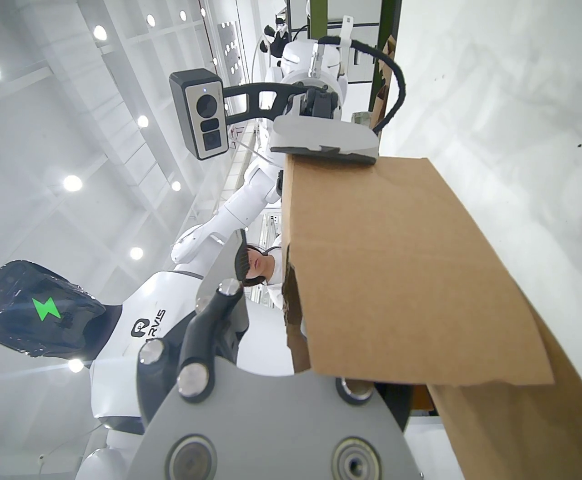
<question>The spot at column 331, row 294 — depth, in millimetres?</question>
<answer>66 millimetres.</answer>
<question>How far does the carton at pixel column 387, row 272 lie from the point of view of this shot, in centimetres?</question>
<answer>7.1 centimetres.</answer>
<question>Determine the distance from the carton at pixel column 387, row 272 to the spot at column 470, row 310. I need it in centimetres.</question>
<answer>2.7 centimetres.</answer>
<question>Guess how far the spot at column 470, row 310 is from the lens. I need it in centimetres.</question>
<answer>6.3 centimetres.</answer>
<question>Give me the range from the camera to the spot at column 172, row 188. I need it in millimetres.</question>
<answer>4864 millimetres.</answer>
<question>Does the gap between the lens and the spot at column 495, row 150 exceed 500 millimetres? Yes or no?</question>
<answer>No.</answer>
